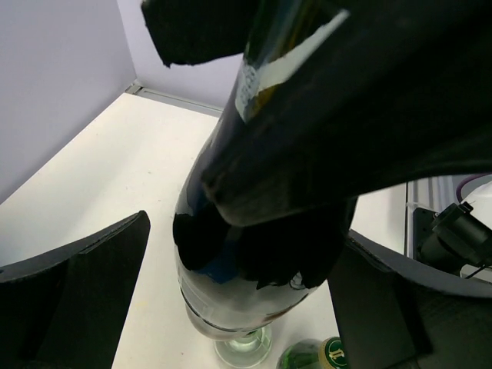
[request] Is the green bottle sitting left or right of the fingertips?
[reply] Right
